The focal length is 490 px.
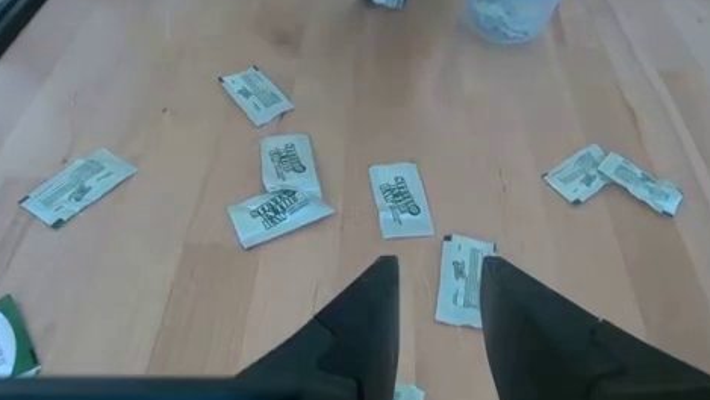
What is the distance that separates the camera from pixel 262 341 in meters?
0.273

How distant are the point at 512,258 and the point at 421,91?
16.6cm

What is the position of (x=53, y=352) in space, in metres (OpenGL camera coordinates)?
(-0.157, -0.080, -0.268)

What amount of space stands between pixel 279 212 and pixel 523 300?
0.832 ft

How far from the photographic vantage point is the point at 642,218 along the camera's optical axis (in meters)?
0.332

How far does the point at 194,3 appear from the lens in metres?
0.473

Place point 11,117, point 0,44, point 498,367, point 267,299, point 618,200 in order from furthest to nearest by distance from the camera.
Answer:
point 0,44 → point 11,117 → point 618,200 → point 267,299 → point 498,367

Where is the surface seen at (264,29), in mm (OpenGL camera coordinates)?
(-81, 153, -452)

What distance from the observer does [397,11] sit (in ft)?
1.573

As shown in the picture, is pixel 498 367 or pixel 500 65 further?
pixel 500 65

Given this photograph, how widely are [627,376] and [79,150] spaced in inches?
14.81

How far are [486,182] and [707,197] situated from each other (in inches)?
6.59

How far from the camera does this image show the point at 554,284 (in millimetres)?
299

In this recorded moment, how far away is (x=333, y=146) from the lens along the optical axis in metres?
0.365

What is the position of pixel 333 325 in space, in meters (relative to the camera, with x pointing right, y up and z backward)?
(-0.003, -0.018, -0.072)

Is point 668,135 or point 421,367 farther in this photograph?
point 668,135

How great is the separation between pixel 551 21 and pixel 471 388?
38.0cm

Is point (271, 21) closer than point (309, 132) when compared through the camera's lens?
No

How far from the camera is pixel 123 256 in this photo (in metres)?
0.304

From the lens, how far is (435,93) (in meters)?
0.406

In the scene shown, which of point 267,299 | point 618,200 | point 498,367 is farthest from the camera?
point 618,200

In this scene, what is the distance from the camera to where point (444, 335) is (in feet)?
0.908

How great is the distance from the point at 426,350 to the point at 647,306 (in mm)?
143
